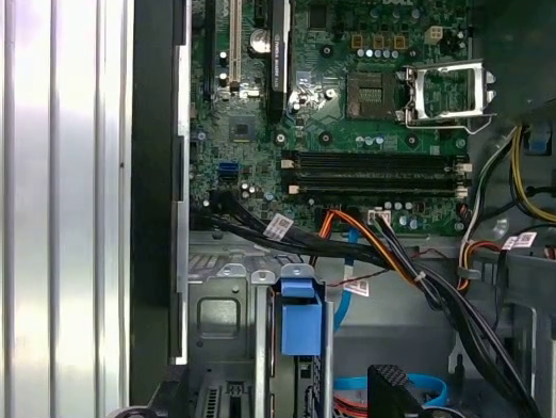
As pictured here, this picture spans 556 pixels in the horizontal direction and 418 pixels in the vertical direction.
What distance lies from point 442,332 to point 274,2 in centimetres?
31.2

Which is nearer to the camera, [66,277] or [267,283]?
[267,283]

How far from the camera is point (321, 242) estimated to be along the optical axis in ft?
0.97

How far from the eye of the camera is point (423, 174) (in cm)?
36.6

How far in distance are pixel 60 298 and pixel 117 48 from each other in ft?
0.74

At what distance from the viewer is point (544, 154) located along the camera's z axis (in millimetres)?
393

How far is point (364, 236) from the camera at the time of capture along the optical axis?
0.32 m

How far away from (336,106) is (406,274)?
15.2 centimetres

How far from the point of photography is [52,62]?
14.23 inches

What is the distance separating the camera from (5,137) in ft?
1.17

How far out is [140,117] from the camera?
0.643ft

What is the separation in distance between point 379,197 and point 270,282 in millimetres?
176

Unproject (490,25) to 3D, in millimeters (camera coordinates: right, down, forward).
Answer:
(176, -153, 362)

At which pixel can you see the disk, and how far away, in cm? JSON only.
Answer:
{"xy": [299, 319], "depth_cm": 22.0}

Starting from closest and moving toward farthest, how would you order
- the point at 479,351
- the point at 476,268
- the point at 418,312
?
the point at 479,351
the point at 476,268
the point at 418,312

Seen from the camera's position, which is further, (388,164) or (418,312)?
(418,312)

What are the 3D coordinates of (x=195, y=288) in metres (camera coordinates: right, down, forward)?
(-0.072, 0.069, 0.365)

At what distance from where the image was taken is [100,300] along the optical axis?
0.36 m
